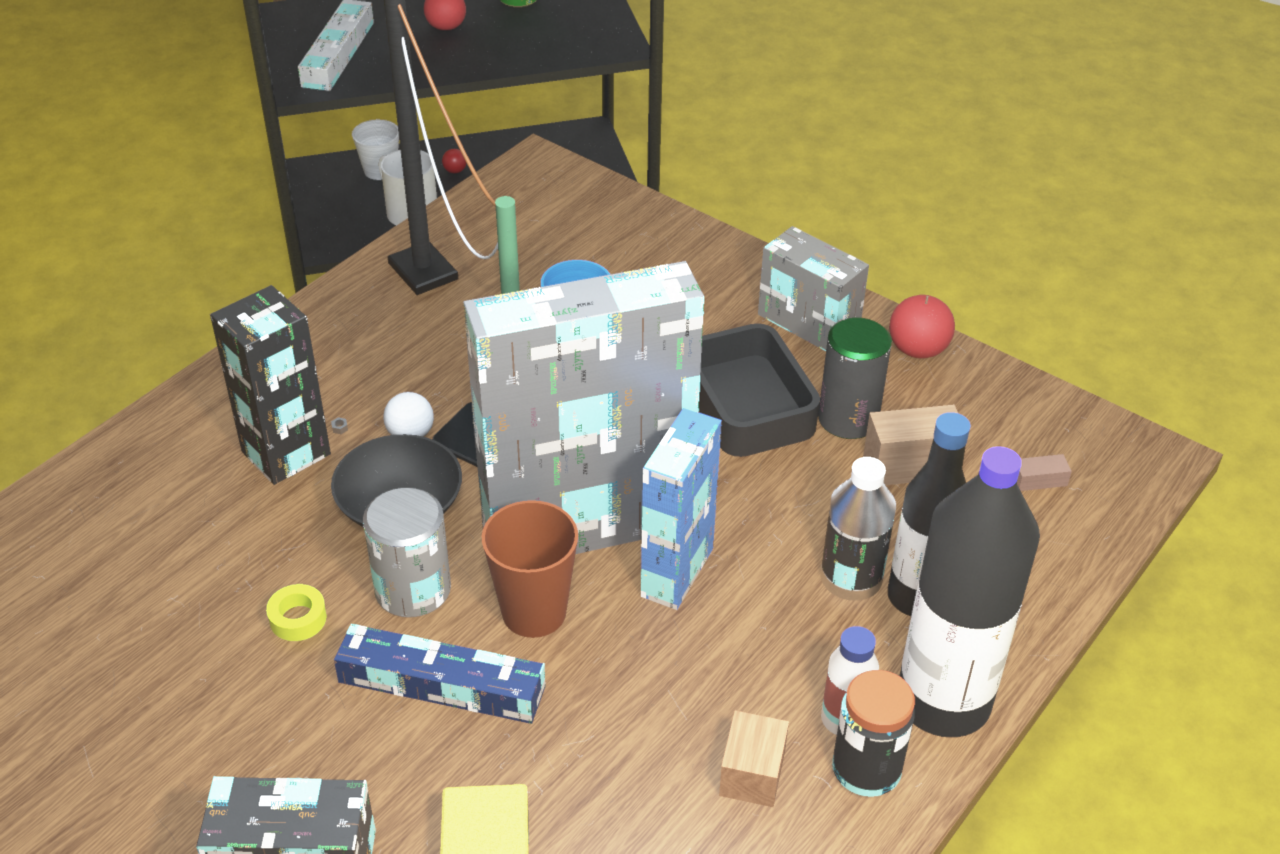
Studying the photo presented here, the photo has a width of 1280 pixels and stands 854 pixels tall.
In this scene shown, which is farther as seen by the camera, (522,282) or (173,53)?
(173,53)

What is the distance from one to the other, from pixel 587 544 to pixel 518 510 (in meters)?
0.118

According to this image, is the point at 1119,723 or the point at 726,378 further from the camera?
the point at 1119,723

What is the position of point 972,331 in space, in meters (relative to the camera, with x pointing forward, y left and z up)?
(3.000, -0.630, 0.181)

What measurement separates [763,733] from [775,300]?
60.5 cm

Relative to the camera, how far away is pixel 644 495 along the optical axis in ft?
4.728

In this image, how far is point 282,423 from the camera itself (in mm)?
1602

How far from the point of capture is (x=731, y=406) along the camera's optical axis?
1.734 meters

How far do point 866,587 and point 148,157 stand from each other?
2357 mm

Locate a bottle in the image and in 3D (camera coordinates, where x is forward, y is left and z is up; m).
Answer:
[858,533], at (1.475, -0.204, -0.099)

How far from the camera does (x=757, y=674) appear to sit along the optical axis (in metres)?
1.477

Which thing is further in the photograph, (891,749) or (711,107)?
(711,107)

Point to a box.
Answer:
(810,285)

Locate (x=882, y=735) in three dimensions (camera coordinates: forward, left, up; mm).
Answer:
(1318, -202, -257)

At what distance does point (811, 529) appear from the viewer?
5.278 ft

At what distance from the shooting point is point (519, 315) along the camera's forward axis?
1372 millimetres

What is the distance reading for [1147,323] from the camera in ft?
9.917

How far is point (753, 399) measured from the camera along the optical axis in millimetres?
1742

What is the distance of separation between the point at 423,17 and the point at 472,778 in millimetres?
1554
